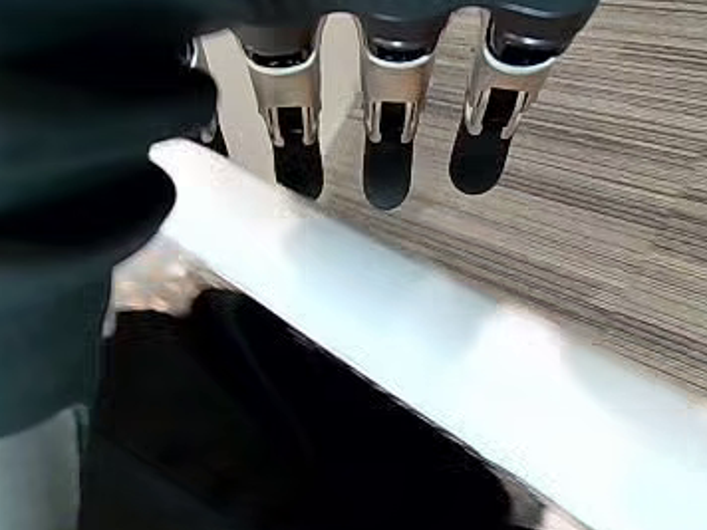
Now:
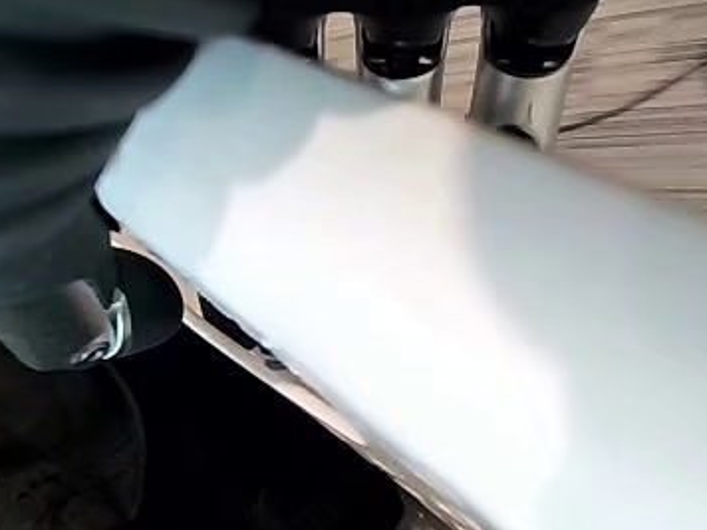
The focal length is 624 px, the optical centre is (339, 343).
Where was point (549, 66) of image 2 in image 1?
on the gripper
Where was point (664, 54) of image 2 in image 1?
out of view
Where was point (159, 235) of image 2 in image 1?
moved
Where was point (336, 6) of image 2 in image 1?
on the gripper
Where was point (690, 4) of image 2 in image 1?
out of view
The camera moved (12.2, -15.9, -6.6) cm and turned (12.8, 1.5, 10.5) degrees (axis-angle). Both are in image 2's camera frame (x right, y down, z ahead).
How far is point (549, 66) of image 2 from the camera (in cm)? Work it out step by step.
Match in image 1: it moves with the camera, so can't triangulate
Depth ≈ 10.9 cm
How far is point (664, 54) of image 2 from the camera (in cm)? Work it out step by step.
Match in image 1: out of view, so can't triangulate
Depth ≈ 71.1 cm
